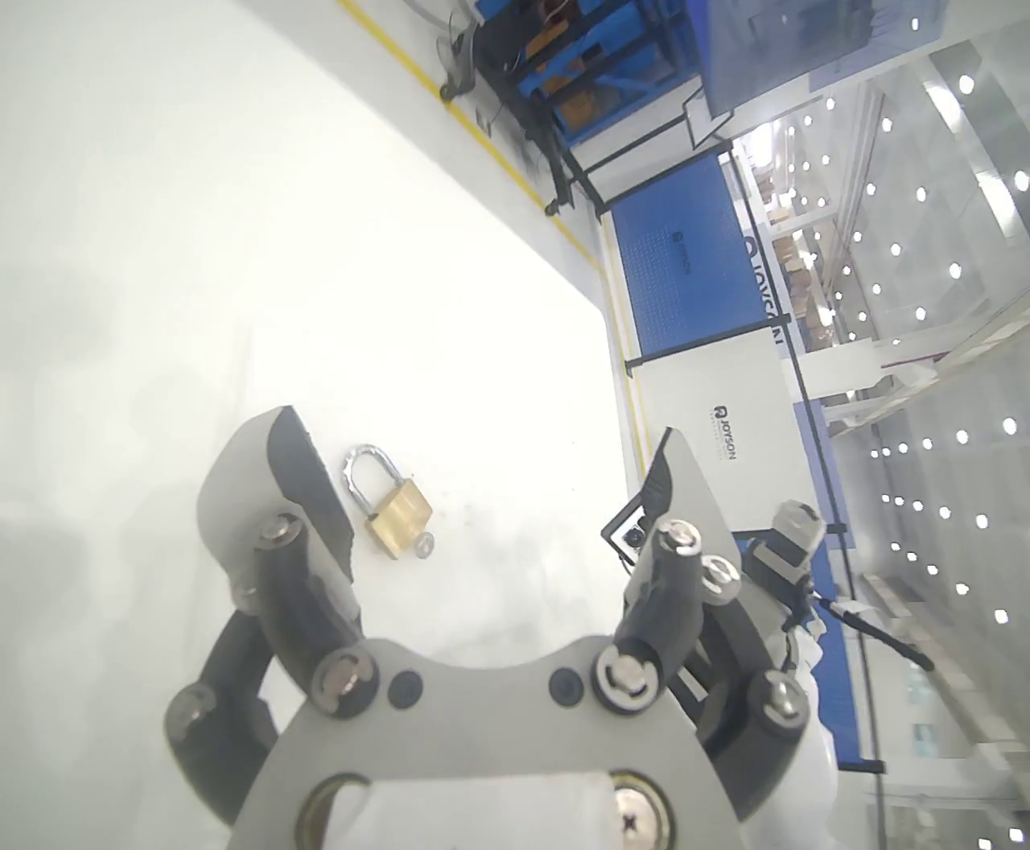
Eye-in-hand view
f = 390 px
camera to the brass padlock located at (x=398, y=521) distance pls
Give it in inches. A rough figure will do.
10

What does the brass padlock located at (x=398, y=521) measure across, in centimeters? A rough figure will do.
4

